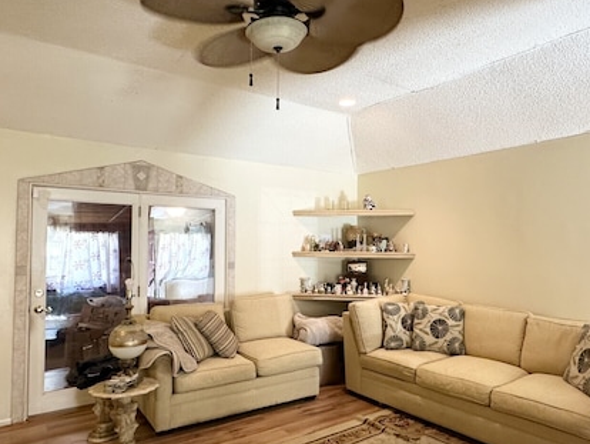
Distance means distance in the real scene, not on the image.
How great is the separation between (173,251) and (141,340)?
148 cm

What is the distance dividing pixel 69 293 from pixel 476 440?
3.72 m

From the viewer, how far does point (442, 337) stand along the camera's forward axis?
393 centimetres

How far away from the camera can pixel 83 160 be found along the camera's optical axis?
418 centimetres

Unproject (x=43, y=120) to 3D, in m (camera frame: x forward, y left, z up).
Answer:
(3.86, 2.12, 0.86)

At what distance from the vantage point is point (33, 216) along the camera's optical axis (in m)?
3.97

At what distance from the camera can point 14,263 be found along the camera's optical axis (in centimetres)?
388

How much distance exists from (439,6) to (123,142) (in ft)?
10.3

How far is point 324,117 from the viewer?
4683 millimetres

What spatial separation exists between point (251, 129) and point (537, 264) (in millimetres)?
3065

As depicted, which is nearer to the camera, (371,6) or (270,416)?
(371,6)

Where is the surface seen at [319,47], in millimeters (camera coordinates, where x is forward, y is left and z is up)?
(2599, -159, 1042)

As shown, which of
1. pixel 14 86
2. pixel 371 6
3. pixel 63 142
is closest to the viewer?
pixel 371 6

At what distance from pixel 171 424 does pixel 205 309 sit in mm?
1164

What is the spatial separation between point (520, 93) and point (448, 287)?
211 centimetres

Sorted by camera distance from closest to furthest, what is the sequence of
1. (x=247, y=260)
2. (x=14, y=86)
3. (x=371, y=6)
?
(x=371, y=6) → (x=14, y=86) → (x=247, y=260)

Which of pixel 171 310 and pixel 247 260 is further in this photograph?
pixel 247 260

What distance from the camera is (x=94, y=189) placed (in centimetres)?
422

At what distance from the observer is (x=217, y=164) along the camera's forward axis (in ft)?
16.0

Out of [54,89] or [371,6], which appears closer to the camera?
[371,6]

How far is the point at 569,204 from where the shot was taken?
3518mm

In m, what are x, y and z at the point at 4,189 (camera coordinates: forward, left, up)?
(3.86, 2.44, 0.27)

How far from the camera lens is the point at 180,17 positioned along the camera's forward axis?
8.04 feet
